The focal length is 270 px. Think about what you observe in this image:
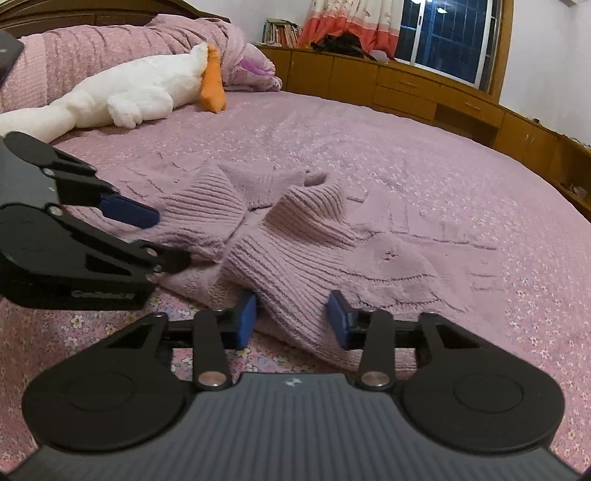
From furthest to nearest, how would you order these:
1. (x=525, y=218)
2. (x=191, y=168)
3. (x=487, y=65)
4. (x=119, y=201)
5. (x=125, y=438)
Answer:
1. (x=487, y=65)
2. (x=525, y=218)
3. (x=191, y=168)
4. (x=119, y=201)
5. (x=125, y=438)

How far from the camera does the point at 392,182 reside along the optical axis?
42.5cm

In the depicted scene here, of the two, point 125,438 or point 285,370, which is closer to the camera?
point 125,438

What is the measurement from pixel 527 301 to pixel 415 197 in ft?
0.760

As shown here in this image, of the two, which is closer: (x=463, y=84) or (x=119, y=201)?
(x=119, y=201)

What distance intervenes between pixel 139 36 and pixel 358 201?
0.960m

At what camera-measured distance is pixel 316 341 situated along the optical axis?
12.8 centimetres

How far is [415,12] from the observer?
6.291ft

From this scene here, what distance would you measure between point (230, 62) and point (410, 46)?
208.8cm

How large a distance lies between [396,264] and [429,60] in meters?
2.916

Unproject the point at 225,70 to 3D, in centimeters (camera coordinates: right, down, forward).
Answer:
(-31.9, -73.5, 108.3)

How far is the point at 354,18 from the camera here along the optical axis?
1.935 metres

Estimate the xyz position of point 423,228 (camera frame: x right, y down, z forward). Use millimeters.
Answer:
(146, -3, 292)

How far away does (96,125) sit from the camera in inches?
21.79

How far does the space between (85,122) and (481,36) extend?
128.36 inches

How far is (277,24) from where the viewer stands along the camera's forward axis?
2.188m

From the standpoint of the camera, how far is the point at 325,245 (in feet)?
0.683

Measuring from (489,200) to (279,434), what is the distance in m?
0.575

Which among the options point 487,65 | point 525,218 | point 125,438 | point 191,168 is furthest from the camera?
point 487,65

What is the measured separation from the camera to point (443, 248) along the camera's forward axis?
25.7 cm

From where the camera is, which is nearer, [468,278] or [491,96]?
[468,278]

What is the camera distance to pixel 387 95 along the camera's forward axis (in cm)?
201.4

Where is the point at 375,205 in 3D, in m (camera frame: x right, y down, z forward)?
(0.099, -0.031, 0.329)
